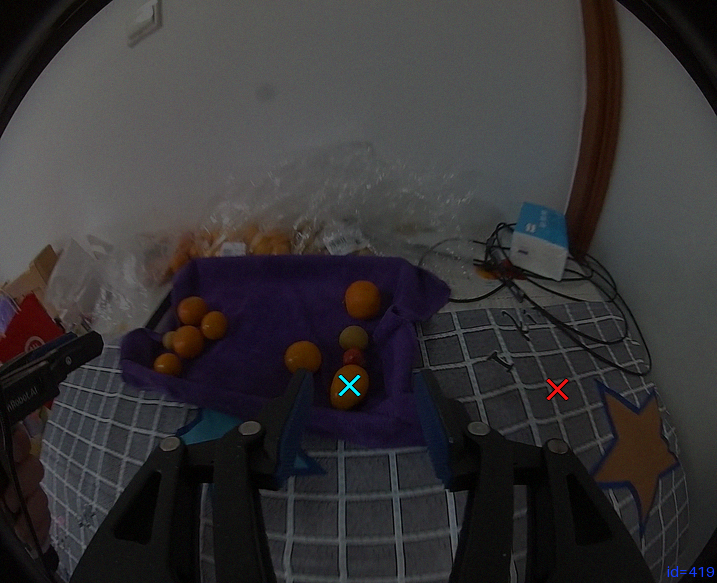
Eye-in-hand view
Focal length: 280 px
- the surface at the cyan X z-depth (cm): 22.2
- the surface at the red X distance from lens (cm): 22.0
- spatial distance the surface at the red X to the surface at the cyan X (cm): 20.9
